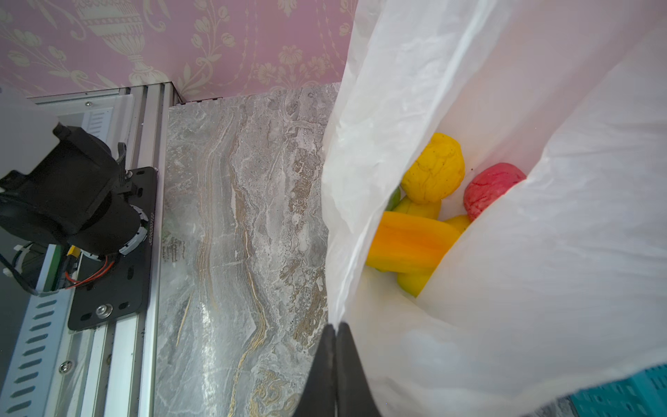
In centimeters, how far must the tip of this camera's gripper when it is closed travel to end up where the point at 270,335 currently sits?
19.5

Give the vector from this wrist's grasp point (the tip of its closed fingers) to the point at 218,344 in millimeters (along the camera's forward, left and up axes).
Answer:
(156, 125, -89)

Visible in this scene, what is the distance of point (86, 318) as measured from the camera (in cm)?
25.2

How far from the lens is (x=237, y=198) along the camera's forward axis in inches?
13.51

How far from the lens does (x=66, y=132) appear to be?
0.677ft

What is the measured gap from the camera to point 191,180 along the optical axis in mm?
355

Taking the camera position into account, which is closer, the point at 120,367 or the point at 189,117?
the point at 120,367

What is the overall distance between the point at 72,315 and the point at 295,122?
37.6cm

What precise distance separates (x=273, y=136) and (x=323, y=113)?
11.1 cm

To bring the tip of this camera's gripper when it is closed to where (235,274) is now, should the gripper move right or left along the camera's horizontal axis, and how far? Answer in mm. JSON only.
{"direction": "left", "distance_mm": 121}

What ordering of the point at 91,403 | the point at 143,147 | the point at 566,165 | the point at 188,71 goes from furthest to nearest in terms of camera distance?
1. the point at 188,71
2. the point at 143,147
3. the point at 91,403
4. the point at 566,165

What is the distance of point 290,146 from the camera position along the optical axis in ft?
1.318

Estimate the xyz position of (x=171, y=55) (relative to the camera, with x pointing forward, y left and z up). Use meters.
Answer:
(0.435, 0.302, 0.260)

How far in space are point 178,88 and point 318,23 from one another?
31.3cm

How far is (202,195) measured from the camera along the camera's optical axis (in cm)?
34.2

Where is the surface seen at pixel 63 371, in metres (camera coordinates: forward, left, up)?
(0.229, 0.265, -0.152)

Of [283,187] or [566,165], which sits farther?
[283,187]

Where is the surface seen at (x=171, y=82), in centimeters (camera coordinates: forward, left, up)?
(47.3, 33.0, 23.1)

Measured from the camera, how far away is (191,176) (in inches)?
14.11

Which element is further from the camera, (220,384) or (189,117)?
(189,117)

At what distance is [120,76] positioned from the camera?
436 mm

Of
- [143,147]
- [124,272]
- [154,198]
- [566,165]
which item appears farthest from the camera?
[143,147]

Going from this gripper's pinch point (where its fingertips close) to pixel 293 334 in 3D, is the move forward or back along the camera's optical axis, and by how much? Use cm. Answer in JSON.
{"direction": "forward", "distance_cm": 16.4}

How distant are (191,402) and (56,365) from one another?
142 millimetres

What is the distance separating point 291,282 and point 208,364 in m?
0.112

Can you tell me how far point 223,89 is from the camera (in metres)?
0.510

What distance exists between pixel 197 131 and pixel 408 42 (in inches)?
16.40
